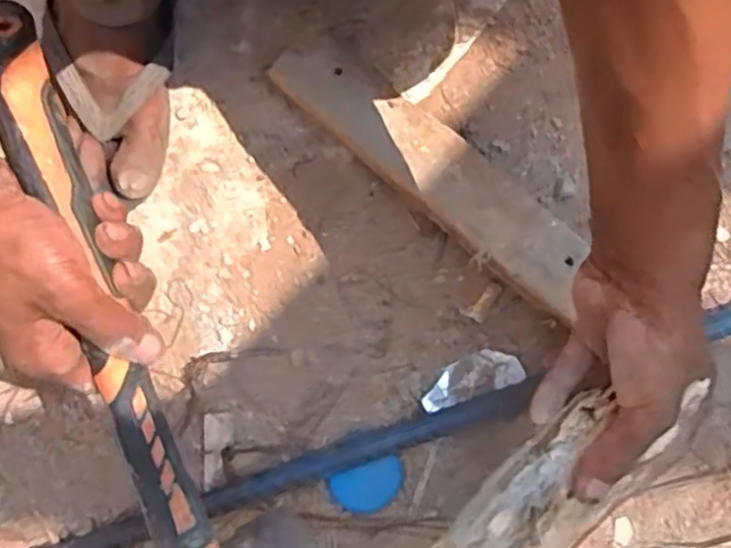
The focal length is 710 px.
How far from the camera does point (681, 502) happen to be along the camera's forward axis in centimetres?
51.9

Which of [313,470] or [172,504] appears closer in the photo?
[172,504]

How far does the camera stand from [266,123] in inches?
21.75

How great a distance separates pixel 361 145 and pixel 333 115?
0.100 feet

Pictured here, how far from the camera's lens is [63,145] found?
371 mm

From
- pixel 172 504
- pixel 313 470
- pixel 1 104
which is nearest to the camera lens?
pixel 1 104

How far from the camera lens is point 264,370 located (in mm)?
542

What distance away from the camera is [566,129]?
1.828ft

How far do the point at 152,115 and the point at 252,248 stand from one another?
0.412ft

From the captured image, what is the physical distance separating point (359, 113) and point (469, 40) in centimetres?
12.0

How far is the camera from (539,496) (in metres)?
0.41

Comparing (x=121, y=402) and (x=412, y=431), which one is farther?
(x=412, y=431)

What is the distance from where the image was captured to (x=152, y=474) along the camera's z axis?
0.40m

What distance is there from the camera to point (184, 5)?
56.4 centimetres

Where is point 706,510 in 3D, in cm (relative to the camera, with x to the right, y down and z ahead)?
(24.0, 16.4, 51.9)

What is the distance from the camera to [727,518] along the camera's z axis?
51.9cm

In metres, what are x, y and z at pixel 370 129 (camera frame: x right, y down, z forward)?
(0.004, -0.108, 0.515)

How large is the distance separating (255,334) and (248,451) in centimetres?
8.4

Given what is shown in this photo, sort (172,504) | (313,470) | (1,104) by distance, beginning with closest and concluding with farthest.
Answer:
(1,104)
(172,504)
(313,470)

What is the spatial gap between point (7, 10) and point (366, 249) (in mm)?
298

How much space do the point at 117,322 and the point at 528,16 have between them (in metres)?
0.40

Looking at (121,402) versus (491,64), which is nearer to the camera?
(121,402)

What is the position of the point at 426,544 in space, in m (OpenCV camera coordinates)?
(0.042, 0.186, 0.511)
